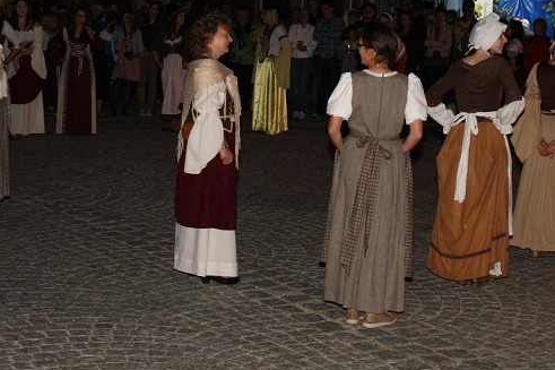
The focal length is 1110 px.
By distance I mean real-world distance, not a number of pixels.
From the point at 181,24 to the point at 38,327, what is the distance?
36.3 feet

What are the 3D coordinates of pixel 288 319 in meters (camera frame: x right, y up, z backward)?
(0.07, -0.87, -7.24)

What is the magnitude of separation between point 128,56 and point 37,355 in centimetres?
1399

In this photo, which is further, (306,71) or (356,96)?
(306,71)

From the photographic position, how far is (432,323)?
24.1 ft

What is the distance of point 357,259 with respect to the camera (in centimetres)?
708

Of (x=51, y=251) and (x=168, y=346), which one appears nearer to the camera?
(x=168, y=346)

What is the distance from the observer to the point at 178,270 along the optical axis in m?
8.43

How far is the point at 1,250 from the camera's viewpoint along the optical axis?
8731 mm

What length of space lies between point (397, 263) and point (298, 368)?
45.8 inches

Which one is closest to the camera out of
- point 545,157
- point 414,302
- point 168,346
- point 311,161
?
point 168,346

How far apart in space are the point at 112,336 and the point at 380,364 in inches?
62.7

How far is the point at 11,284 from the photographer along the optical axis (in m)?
7.73

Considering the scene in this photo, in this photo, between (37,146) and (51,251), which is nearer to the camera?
(51,251)

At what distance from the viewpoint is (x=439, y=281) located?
28.0 ft

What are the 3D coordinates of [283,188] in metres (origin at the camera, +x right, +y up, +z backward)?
(0.06, -0.04, -12.30)

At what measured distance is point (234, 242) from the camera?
8.07 m

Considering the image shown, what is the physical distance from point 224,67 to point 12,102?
7.59 metres

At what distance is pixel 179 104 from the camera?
17460 millimetres

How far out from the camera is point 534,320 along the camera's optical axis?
7.46m

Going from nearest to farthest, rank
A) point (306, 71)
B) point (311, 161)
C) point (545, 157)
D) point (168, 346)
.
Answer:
point (168, 346) < point (545, 157) < point (311, 161) < point (306, 71)

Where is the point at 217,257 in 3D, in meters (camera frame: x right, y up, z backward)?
(-0.43, -0.52, -8.06)

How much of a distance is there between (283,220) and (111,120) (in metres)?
8.87
